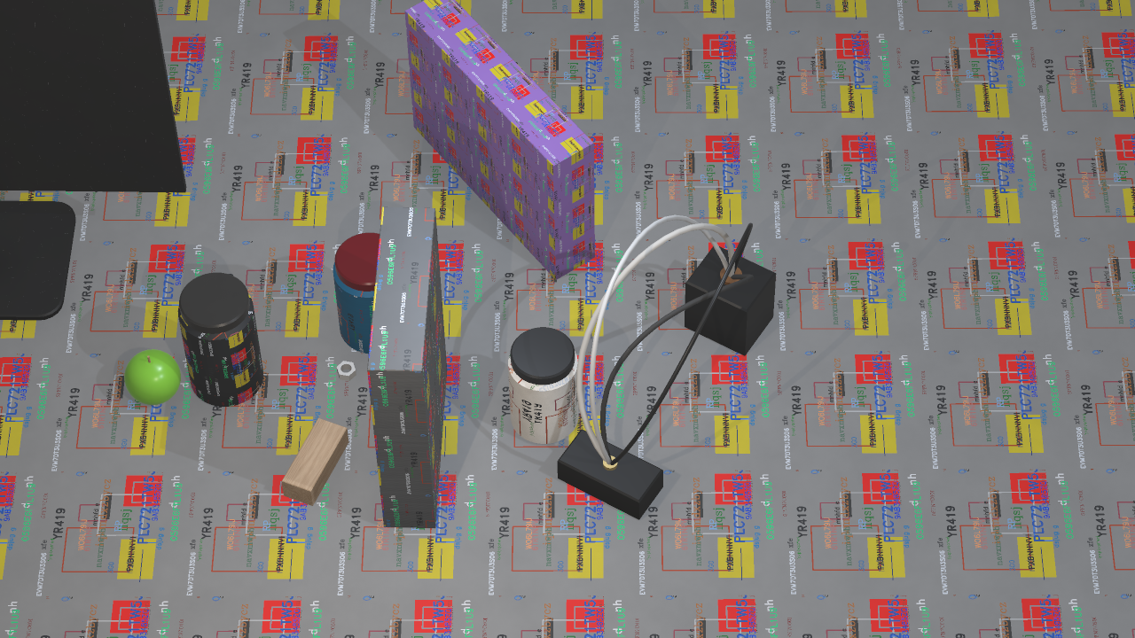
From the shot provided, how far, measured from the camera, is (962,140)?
3.799m

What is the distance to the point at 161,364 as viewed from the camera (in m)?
3.547

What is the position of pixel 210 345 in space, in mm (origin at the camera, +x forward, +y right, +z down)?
(3480, -388, 28)

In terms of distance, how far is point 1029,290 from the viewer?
366.4cm

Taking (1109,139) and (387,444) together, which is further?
(1109,139)

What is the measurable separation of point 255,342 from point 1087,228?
97.5 centimetres

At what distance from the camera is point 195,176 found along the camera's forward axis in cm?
378.1

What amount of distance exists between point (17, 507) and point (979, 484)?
1053 mm

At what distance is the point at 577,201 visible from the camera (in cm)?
359.6

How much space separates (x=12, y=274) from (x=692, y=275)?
0.786 meters

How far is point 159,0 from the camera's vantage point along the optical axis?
3.951 m

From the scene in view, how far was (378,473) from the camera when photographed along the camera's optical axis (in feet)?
11.559

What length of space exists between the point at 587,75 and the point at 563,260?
12.14 inches

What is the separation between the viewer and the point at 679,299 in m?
3.663

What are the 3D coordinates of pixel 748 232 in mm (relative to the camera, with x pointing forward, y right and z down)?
(3412, 193, -92)

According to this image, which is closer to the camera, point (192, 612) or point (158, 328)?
point (192, 612)
